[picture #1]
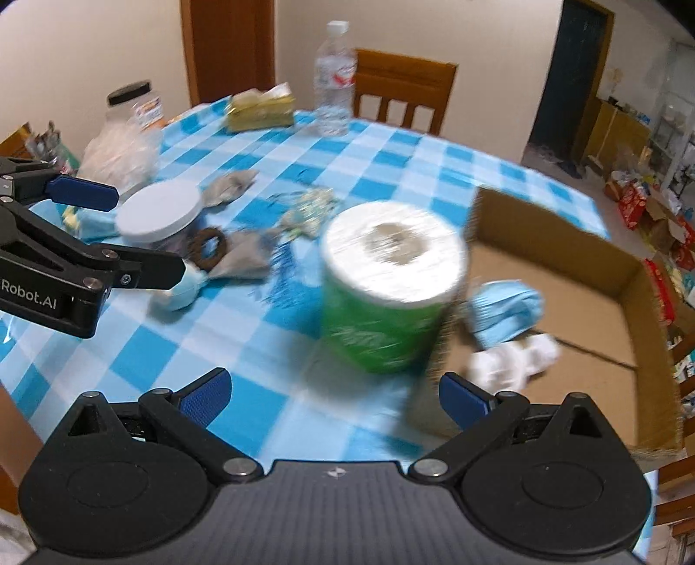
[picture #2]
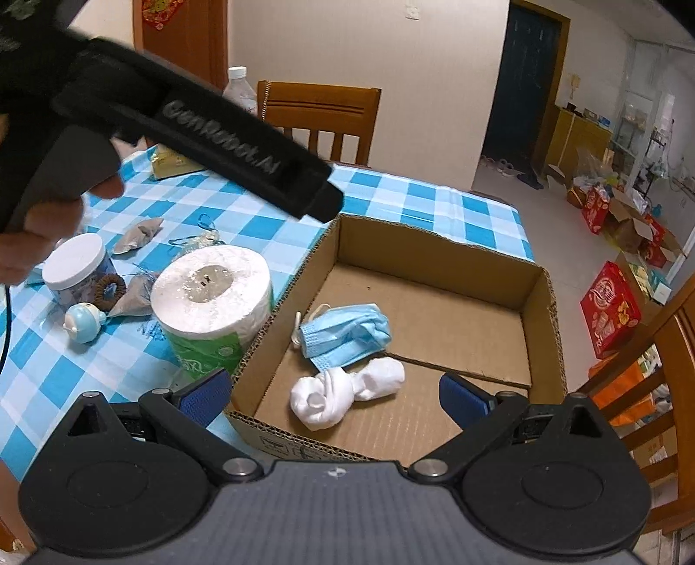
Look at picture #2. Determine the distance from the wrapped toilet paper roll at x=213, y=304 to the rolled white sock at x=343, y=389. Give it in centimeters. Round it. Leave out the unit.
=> 12
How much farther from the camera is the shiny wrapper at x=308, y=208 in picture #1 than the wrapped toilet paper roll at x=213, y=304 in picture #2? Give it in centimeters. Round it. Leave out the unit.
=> 13
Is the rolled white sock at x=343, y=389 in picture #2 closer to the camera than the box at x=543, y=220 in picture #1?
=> Yes
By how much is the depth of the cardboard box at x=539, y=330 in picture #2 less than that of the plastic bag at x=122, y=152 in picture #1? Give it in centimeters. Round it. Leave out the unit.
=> 5
